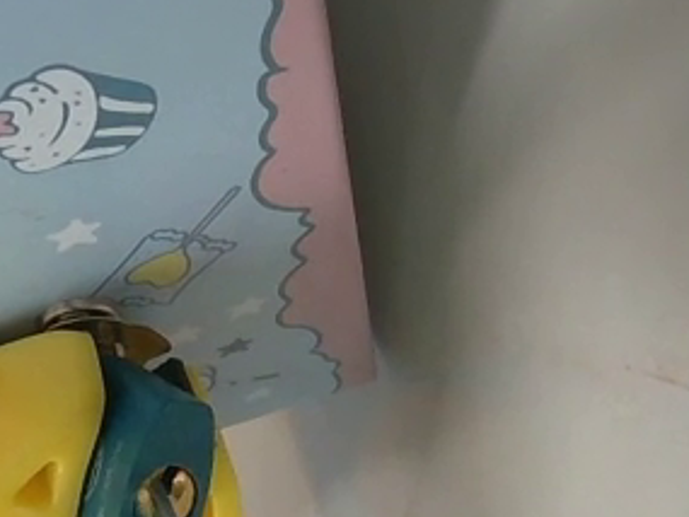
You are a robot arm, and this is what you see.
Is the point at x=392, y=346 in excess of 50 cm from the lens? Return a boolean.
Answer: false
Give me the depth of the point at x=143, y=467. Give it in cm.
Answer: 11.7
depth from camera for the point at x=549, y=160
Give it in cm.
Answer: 14.1
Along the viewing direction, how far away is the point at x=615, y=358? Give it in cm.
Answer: 13.7
